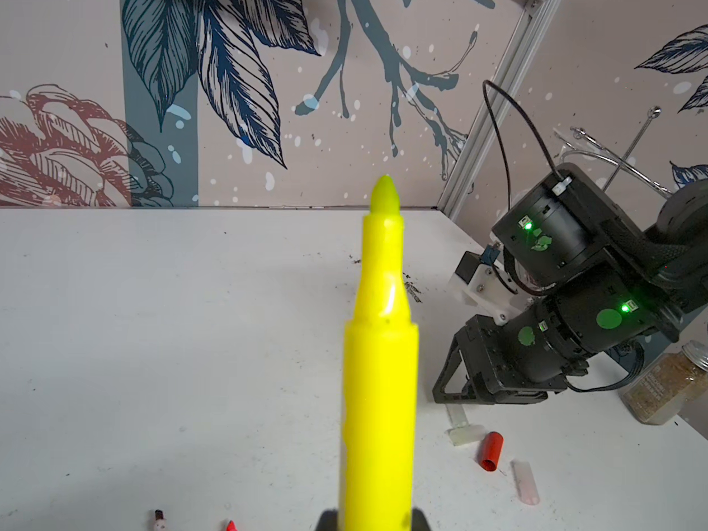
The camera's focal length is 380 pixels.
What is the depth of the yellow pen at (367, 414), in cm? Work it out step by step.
True size ≈ 1.3 cm
Opposite edges: (342, 414), (414, 416)
Apparent size = √((414 - 342)² + (416 - 414)²) = 72 px
Distance = focal length × true size / apparent size = 380 × 1.3 / 72 = 6.9 cm
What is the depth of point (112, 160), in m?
0.478
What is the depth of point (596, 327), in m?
0.271
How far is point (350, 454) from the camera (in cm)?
6.7
